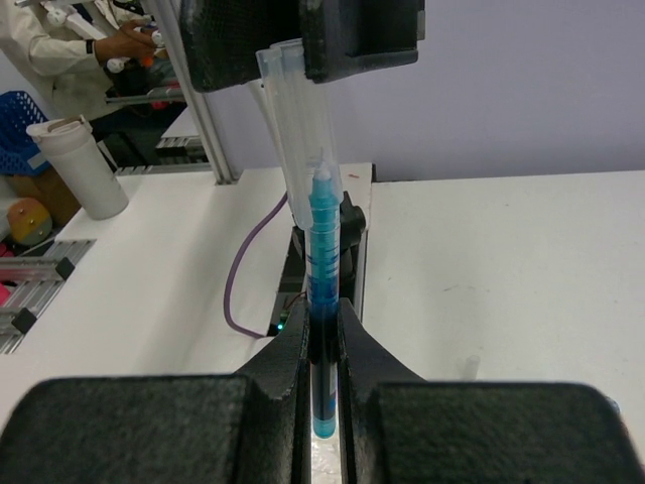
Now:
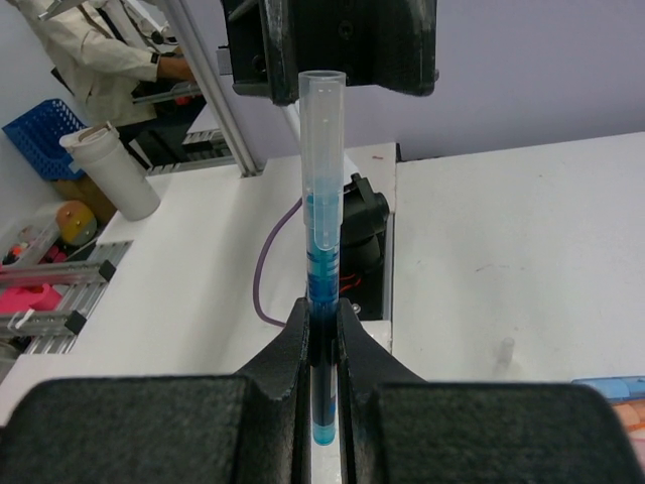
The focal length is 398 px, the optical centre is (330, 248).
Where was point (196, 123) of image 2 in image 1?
[171, 129]
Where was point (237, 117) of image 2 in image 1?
[217, 124]
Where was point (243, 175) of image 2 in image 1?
[217, 183]
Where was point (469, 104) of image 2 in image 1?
[443, 132]
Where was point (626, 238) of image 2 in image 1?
[582, 267]
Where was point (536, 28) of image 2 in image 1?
[509, 68]
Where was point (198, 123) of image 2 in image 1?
[173, 129]
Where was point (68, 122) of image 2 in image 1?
[31, 116]
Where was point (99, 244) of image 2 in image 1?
[57, 241]
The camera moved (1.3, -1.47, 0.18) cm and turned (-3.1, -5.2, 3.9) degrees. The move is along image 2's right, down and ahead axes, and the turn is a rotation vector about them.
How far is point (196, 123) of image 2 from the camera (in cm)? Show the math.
In image 1: (171, 129)
Lens distortion: small
With the camera's turn undone = (171, 129) rotated by (3.1, 5.2, -3.9) degrees = (201, 119)
Shift in x = 201 − 196 = 5 px, too small to triangulate
Depth by eye ≈ 117.4 cm
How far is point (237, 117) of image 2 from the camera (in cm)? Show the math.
In image 1: (217, 124)
Lens distortion: small
With the camera's turn undone = (217, 124) rotated by (3.1, 5.2, -3.9) degrees = (245, 110)
Shift in x = 245 − 237 = 8 px, too small to triangulate
Depth by eye ≈ 75.4 cm
